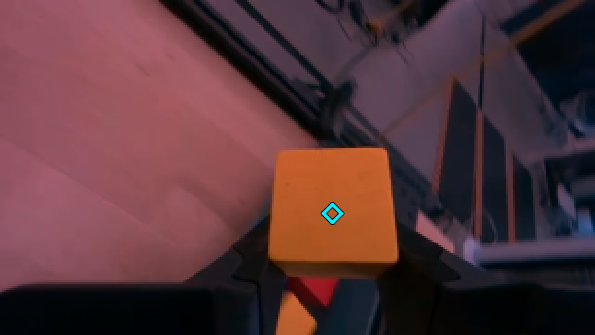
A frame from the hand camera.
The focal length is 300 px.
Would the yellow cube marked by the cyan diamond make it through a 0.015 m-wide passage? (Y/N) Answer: N
